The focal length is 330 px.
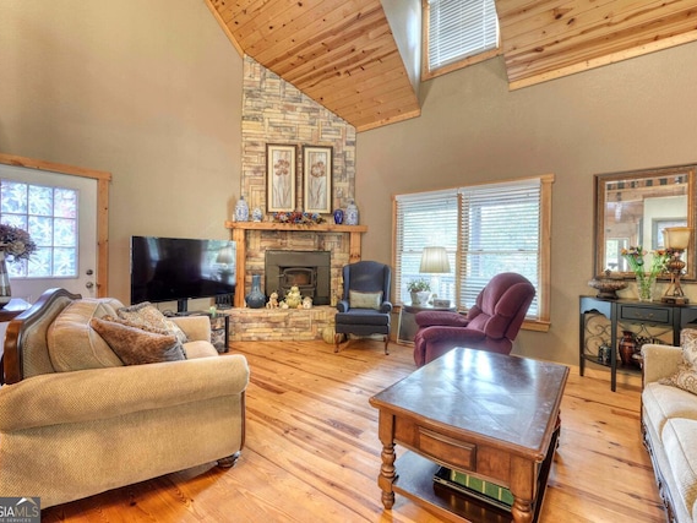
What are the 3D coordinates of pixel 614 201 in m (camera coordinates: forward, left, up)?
(3.31, -2.68, 0.61)

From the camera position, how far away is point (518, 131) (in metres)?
3.83

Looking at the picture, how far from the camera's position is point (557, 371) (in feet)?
6.68

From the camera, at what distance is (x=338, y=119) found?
17.1 ft

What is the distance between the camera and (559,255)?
3.60m

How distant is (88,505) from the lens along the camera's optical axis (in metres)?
1.64

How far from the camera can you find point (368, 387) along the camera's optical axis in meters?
3.08

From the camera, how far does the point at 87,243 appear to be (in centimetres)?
367

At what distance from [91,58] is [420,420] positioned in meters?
4.80

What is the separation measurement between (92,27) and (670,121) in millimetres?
5952

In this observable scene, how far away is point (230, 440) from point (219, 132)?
4186 mm

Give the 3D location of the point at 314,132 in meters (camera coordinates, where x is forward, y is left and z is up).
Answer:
(5.13, 0.52, 1.98)

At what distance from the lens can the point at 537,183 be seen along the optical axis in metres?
3.70

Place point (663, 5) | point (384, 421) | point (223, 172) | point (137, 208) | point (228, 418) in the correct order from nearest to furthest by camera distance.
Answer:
point (384, 421)
point (228, 418)
point (663, 5)
point (137, 208)
point (223, 172)

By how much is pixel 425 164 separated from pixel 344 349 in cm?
272

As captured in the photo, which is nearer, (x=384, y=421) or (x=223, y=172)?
(x=384, y=421)

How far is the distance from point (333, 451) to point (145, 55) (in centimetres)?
476

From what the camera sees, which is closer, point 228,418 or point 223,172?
point 228,418

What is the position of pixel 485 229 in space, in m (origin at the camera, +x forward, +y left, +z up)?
(4.10, -1.71, 0.39)

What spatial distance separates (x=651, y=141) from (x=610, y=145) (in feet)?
1.01

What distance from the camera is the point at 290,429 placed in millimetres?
2331

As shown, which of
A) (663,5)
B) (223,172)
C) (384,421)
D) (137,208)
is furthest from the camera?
(223,172)

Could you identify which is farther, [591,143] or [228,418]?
[591,143]
